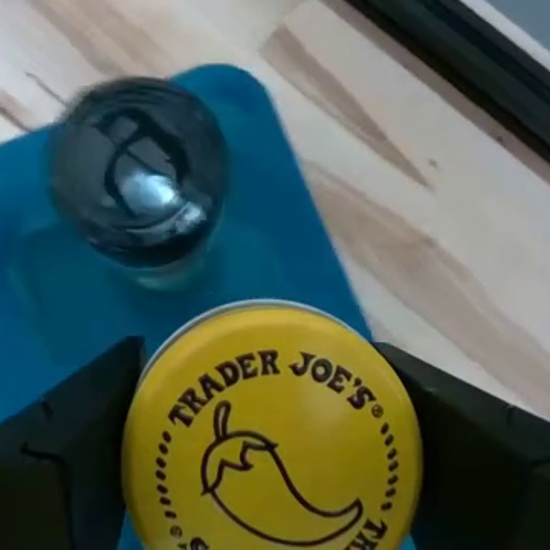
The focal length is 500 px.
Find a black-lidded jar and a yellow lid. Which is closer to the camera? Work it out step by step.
Black-lidded jar: pixel (139, 144), depth ≈ 11.5 cm
Yellow lid: pixel (271, 457), depth ≈ 7.4 cm
Compare the depths: 7.4 < 11.5
Closer: yellow lid
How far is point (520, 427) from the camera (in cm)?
6.7
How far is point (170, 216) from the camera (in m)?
0.114
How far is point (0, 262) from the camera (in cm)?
21.4
